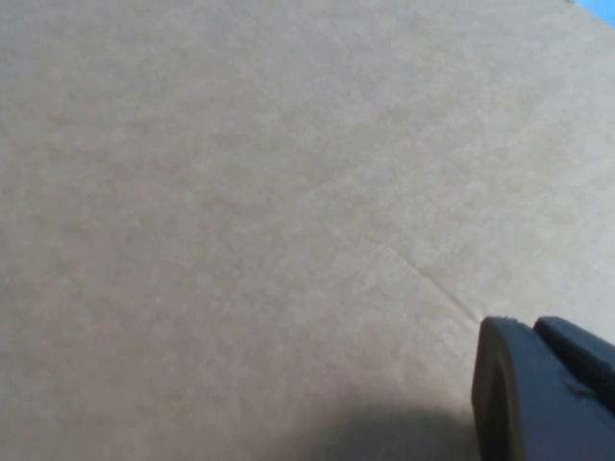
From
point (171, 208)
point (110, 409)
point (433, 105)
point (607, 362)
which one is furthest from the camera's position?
point (433, 105)

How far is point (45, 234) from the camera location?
14.0cm

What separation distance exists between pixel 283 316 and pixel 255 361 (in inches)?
0.54

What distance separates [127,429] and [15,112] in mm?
94

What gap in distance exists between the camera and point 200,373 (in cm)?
12.7

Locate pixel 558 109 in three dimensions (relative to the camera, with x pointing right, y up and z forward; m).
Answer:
(0.092, 0.046, 0.209)

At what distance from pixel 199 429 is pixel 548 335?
7.0cm

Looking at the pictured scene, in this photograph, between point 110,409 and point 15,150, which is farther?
point 15,150

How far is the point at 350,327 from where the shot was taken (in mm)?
141

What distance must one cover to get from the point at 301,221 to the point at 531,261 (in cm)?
6.6

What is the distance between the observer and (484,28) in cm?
23.1

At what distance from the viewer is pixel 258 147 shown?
6.67 inches

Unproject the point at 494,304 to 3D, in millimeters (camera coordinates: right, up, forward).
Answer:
(50, -17, 153)

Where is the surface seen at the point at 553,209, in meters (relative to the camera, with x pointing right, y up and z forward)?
(0.077, 0.009, 0.178)

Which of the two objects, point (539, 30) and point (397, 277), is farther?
point (539, 30)

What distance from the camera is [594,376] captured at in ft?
0.294

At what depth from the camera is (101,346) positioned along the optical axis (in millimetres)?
126

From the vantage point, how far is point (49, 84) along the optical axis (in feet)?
0.552

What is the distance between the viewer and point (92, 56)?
17.9 centimetres

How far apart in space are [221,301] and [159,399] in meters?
0.027

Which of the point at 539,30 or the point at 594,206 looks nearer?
the point at 594,206

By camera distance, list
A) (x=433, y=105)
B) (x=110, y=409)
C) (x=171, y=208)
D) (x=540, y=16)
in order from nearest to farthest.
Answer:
(x=110, y=409), (x=171, y=208), (x=433, y=105), (x=540, y=16)

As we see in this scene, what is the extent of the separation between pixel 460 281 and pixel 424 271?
0.010m
